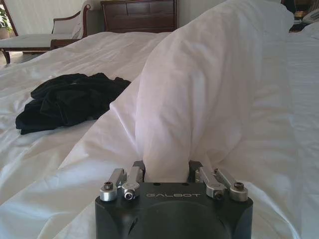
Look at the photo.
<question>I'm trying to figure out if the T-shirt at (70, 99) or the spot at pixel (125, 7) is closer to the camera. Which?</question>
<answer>The T-shirt at (70, 99).</answer>
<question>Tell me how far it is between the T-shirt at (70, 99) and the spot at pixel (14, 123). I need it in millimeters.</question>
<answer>189 mm.</answer>
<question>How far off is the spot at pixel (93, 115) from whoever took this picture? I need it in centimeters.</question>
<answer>51.0 cm.</answer>
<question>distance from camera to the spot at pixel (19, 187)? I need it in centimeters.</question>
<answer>31.9 cm.</answer>
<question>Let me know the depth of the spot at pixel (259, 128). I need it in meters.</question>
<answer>0.320 m.</answer>
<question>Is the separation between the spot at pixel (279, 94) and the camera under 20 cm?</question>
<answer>No.</answer>
